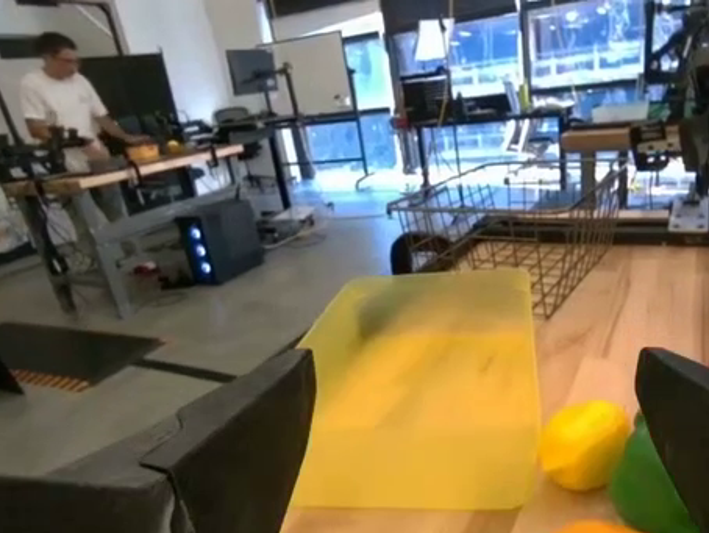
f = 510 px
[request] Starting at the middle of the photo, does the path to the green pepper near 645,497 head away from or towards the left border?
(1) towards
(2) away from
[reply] (2)
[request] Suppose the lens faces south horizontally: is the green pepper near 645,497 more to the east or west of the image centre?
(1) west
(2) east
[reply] (1)
